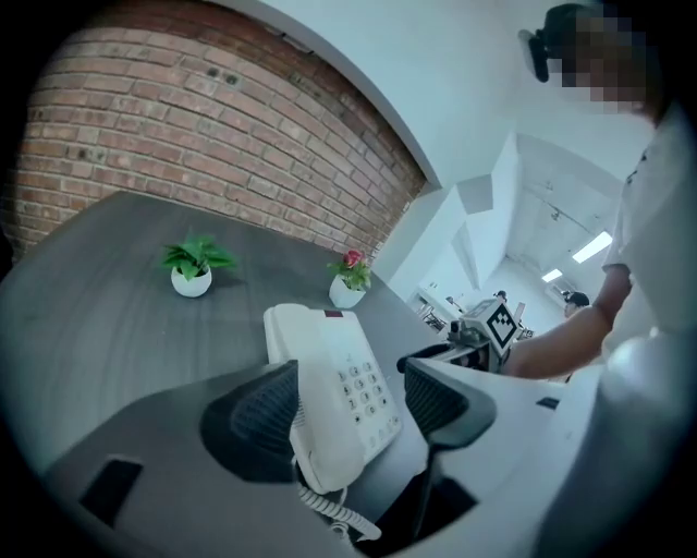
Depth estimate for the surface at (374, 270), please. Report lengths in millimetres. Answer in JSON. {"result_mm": 1064}
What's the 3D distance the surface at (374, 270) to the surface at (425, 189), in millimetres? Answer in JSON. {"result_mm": 622}
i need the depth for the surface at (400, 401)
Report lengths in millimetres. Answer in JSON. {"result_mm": 268}
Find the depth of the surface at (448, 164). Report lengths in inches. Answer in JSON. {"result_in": 28.2}
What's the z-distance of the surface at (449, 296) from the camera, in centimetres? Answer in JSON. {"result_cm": 287.3}
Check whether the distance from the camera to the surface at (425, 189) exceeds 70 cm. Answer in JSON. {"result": true}
